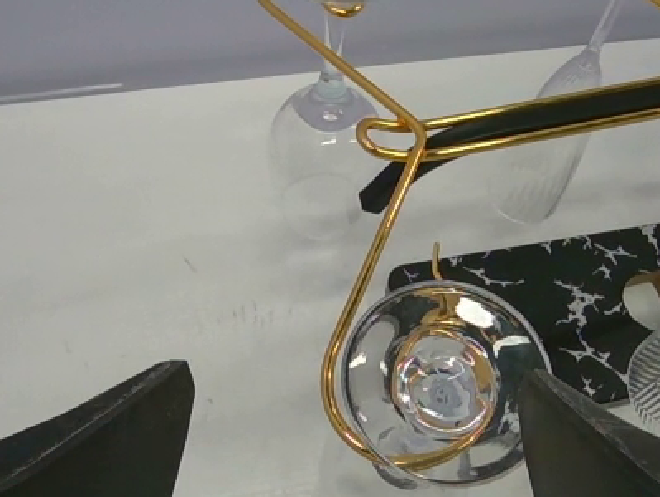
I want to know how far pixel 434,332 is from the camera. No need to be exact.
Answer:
0.21 meters
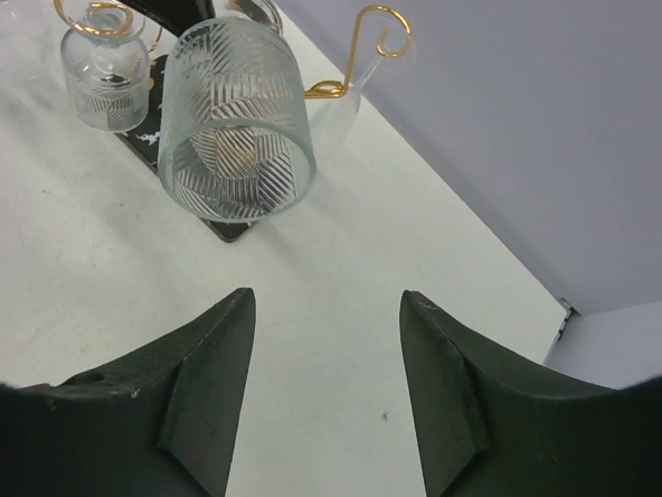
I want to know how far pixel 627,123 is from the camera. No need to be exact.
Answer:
0.53 meters
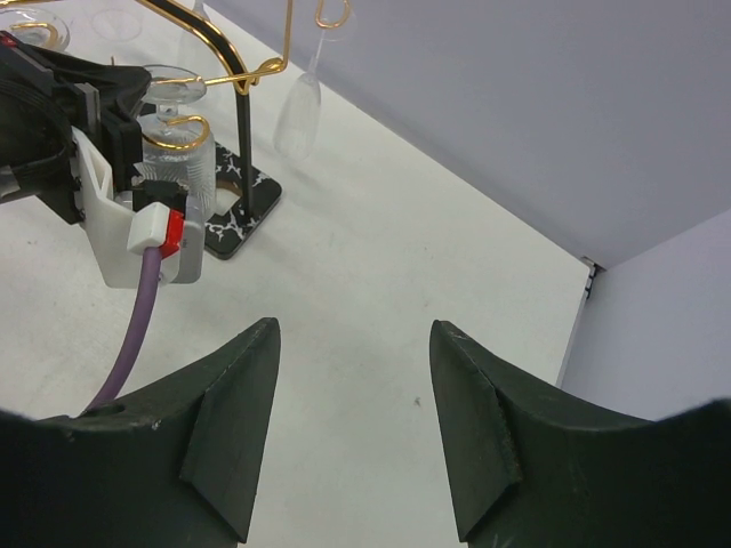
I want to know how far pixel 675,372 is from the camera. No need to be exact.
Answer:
0.53 meters
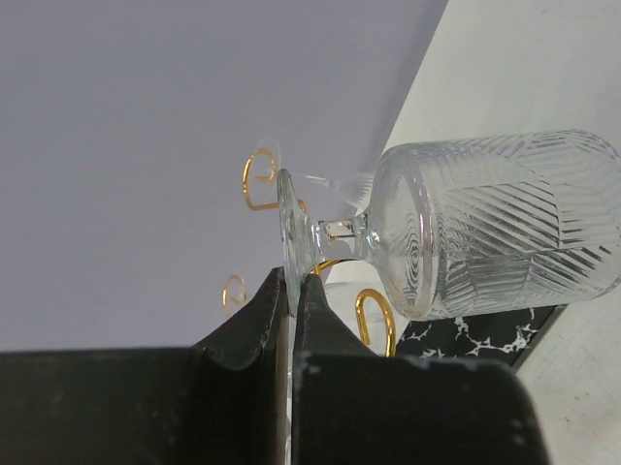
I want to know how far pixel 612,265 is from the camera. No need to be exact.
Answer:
0.12 meters
